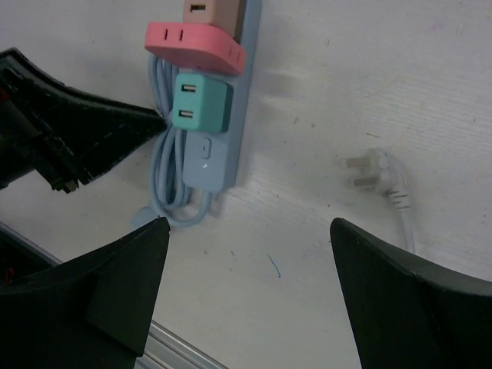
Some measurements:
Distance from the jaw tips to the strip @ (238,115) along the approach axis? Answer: About 0.134 meters.
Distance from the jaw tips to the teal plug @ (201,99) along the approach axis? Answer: About 0.101 meters.
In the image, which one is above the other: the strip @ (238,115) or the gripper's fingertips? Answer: The strip @ (238,115).
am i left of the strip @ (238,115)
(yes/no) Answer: No.
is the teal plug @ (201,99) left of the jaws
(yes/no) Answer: Yes.
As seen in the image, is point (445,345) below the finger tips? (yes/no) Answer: Yes.
